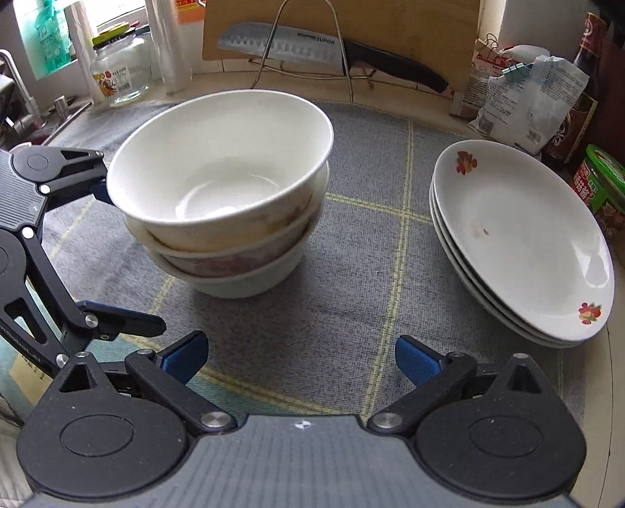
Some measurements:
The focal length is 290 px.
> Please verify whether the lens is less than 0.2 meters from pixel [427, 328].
Yes
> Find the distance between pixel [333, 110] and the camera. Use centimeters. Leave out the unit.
30.8
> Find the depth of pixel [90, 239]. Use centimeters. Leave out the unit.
21.3
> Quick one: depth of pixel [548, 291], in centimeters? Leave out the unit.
17.3
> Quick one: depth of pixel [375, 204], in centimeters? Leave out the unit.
22.4
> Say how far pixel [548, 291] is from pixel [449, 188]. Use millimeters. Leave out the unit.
121
